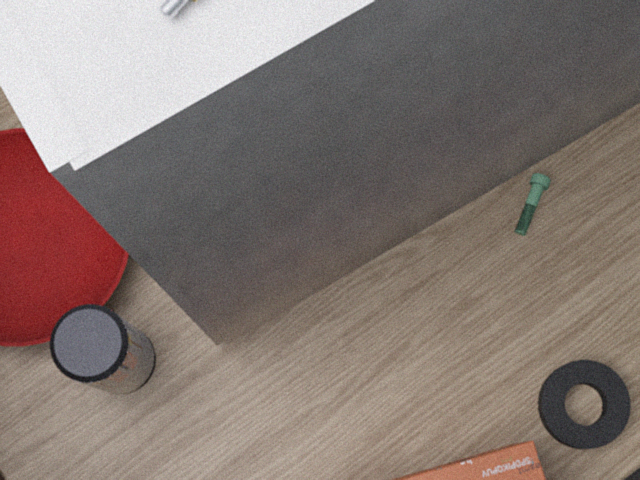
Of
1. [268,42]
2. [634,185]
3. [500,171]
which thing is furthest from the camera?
[634,185]

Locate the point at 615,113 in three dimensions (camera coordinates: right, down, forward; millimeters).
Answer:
(232, -99, 955)

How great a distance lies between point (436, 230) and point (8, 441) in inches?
14.53

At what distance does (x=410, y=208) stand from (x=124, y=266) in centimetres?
22.9

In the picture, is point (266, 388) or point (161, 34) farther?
point (266, 388)

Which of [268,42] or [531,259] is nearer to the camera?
[268,42]

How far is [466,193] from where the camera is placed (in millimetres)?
908

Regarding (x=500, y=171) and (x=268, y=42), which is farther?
(x=500, y=171)

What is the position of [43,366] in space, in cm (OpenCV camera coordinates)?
(-21.4, 9.8, 94.3)

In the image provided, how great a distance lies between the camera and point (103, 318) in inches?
32.06

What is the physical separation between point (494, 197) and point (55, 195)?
0.348 m

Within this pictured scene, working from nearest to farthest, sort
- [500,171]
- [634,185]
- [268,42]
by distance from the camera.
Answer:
[268,42], [500,171], [634,185]

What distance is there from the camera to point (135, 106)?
400 millimetres

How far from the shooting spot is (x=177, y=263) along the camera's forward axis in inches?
23.56

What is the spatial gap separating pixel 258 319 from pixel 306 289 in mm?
43

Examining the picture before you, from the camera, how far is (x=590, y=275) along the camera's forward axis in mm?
950

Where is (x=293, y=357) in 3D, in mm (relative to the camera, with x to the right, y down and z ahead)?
(-21, 91, 942)

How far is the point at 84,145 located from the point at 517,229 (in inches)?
23.47

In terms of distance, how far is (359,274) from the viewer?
0.953 meters

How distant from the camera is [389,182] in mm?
707

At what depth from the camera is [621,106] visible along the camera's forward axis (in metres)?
0.938

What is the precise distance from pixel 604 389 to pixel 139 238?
505mm

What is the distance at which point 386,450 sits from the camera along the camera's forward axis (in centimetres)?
92.7
